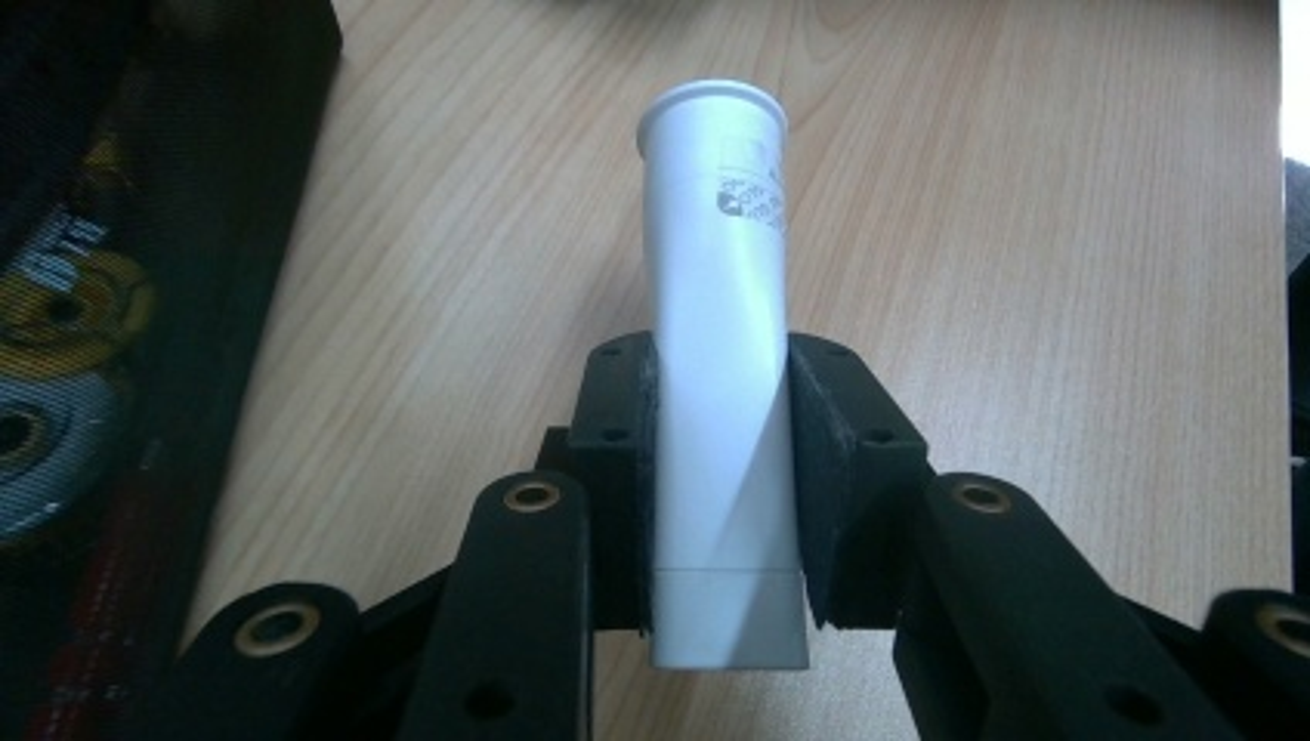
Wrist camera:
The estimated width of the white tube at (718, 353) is 1.8 cm.
